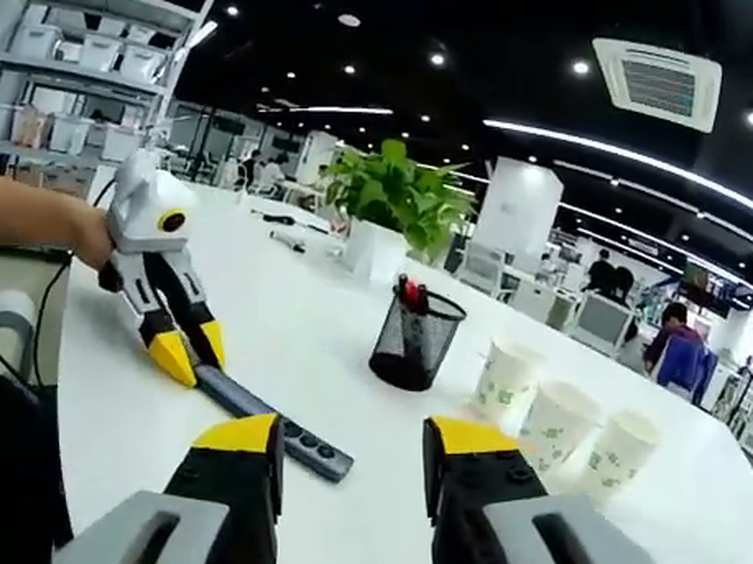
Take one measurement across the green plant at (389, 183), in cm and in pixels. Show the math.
Physical size ≈ 33.0 cm
Opposite edges: (340, 156), (460, 222)
Size in pixels = √((460 − 340)² + (222 − 156)²) = 137 px
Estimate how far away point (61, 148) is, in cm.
154.9
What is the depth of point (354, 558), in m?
0.141
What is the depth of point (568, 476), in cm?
24.5
